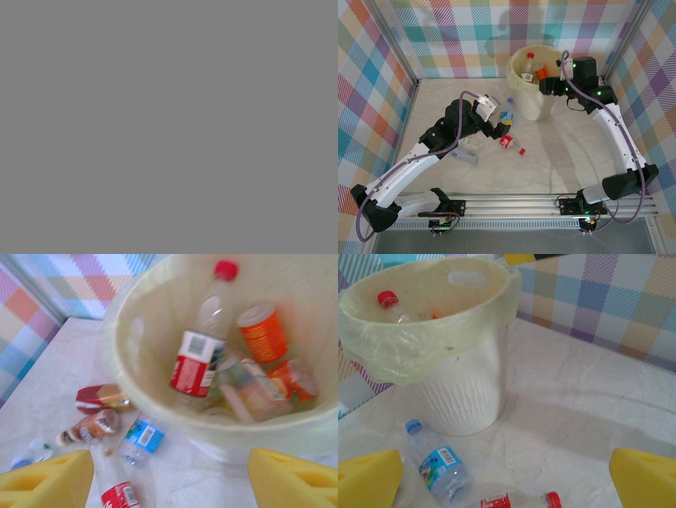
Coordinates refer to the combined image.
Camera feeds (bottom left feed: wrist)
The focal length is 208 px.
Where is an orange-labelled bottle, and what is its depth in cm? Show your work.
Pixel: (263, 333)
Opposite edges: (252, 307), (274, 361)
Size in pixels = √((274 − 252)² + (361 − 307)²) = 58 px
True size ≈ 9.2 cm
Depth = focal length × true size / size in pixels = 208 × 9.2 / 58 = 33.0 cm
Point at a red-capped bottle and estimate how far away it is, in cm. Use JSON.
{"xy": [198, 357], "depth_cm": 29.2}
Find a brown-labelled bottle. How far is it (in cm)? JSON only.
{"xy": [90, 426], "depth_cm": 46.7}
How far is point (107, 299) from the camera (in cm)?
65.5
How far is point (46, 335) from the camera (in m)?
0.82
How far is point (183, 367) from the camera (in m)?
0.30
